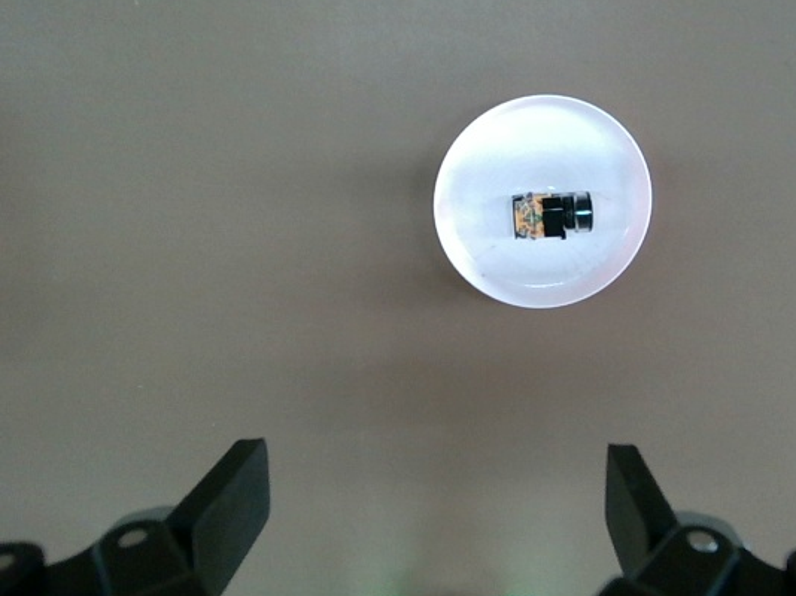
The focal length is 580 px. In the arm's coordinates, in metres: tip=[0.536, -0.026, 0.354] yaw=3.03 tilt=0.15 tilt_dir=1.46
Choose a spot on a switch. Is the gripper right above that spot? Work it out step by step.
Switch: pixel (549, 215)
Where the gripper would land: (463, 210)
Offset right in the picture ≈ 0.071 m
Offset up in the picture ≈ 0.000 m
Picture right, in the arm's axes = (cos(yaw), sin(yaw)) = (cos(3.03), sin(3.03)) = (-0.994, 0.111)
Picture up, in the arm's axes = (-sin(yaw), cos(yaw)) = (-0.111, -0.994)
Move = offset right × picture right + offset up × picture up = 0.071 × (-0.994, 0.111) + 0.000 × (-0.111, -0.994) = (-0.071, 0.008) m
Goal = tip + move = (0.536, -0.026) + (-0.071, 0.008) = (0.465, -0.018) m
Distance to move = √((-0.071)² + 0.008²) = 0.071 m
Lined up (within 0.02 m)? 0.071 ≥ 0.02, so no
